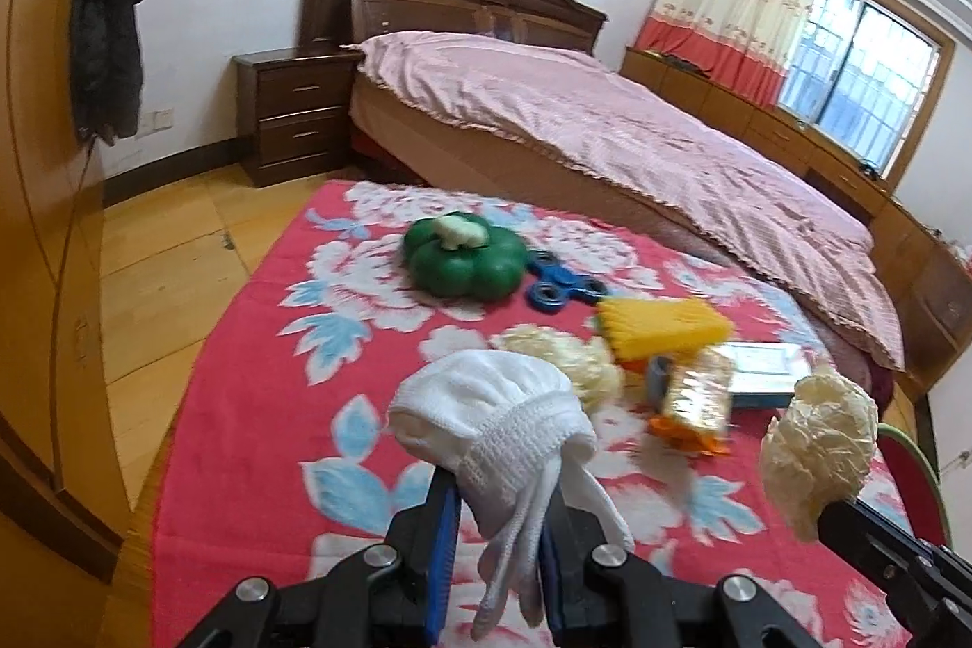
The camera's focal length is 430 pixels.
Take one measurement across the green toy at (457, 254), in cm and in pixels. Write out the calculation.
True size ~ 8.9 cm
Opposite edges: (402, 250), (526, 260)
Apparent size = sqrt((526 - 402)**2 + (260 - 250)**2) = 124 px
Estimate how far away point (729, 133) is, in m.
2.424
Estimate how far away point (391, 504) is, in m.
0.182
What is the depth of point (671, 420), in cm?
21.9
